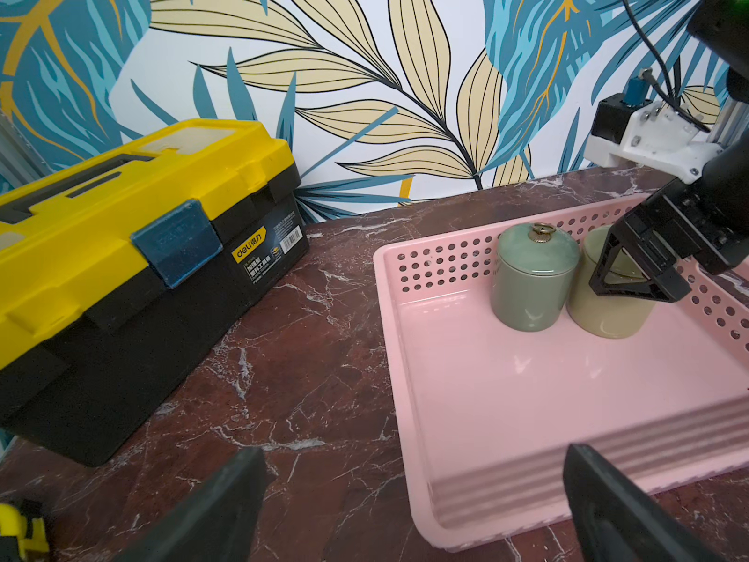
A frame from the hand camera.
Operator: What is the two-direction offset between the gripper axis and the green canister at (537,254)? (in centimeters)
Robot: It's 11.9 cm to the right and 2.9 cm down in the gripper's frame.
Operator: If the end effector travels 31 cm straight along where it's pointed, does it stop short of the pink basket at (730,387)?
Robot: no
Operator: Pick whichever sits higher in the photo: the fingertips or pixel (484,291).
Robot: Pixel (484,291) is higher in the photo.
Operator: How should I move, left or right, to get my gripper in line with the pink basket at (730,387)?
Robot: Right, that's it.
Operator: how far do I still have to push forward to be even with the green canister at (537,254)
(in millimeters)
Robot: Roughly 218 mm ahead of the tips.
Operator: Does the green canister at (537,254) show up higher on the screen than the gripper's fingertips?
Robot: Yes.
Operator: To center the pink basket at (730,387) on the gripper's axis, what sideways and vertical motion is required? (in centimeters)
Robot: The alignment correction needed for the pink basket at (730,387) in the end effector's frame is 29.1 cm to the right and 12.5 cm down.
